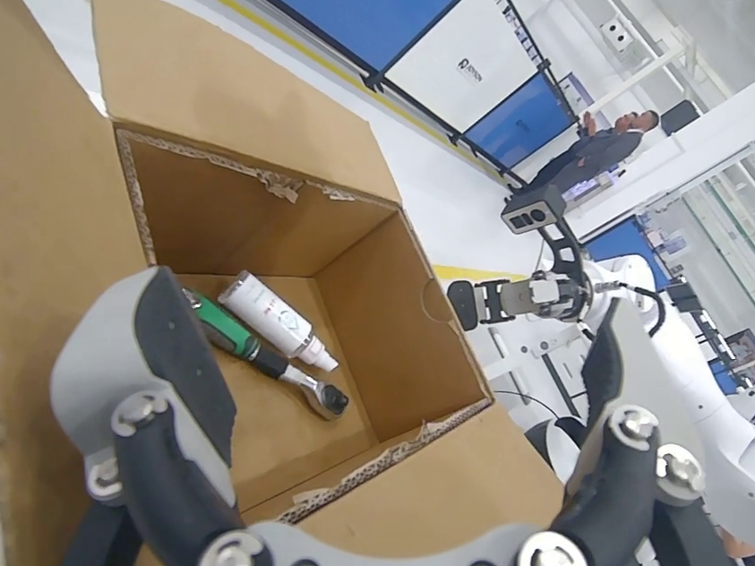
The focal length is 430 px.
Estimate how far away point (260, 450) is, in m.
0.372
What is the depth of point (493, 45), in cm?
354.6
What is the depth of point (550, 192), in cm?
46.3
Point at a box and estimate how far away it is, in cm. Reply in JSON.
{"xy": [218, 167], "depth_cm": 30.1}
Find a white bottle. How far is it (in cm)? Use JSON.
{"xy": [250, 298], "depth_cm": 40.6}
